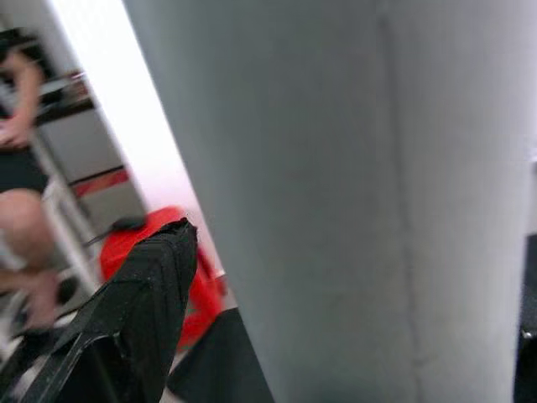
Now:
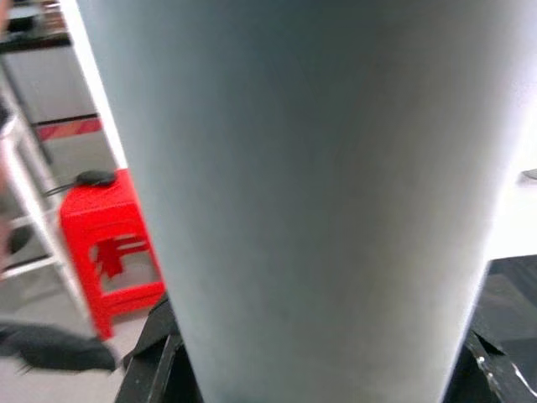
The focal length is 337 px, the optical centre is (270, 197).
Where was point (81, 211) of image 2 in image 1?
[119, 255]
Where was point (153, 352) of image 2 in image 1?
on the gripper
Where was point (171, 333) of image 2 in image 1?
on the gripper
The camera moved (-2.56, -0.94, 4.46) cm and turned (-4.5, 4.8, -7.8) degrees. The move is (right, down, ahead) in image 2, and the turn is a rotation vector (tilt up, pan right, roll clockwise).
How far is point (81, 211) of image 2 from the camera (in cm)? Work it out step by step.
Match in image 1: (119, 255)
Lens distortion: small
Corrected for the turn = (119, 255) rotated by (4.5, -4.8, 7.8) degrees = (80, 206)
Disparity in y = 206 - 211 = -5 px, too small to triangulate
Depth by eye ≈ 84.9 cm
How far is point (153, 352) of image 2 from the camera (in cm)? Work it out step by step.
Match in image 1: it moves with the camera, so can't triangulate
Depth by eye ≈ 6.6 cm
